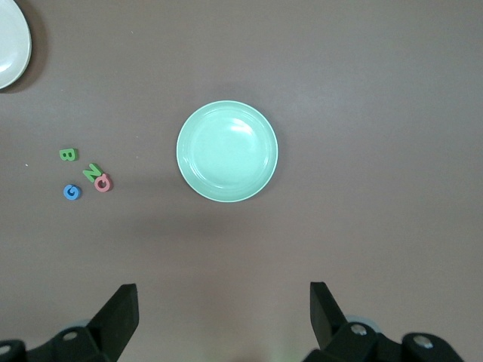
The mint plate at (x=226, y=151) is roughly 0.20 m across.
